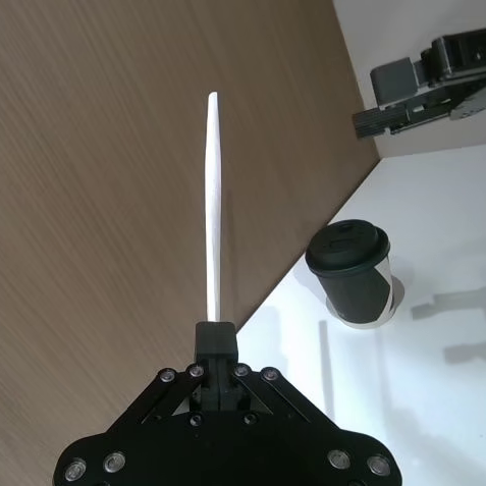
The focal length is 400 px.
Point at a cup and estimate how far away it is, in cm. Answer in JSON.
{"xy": [346, 254], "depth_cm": 40.9}
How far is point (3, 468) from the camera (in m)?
0.366
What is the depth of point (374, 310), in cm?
43.4
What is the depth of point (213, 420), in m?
0.125
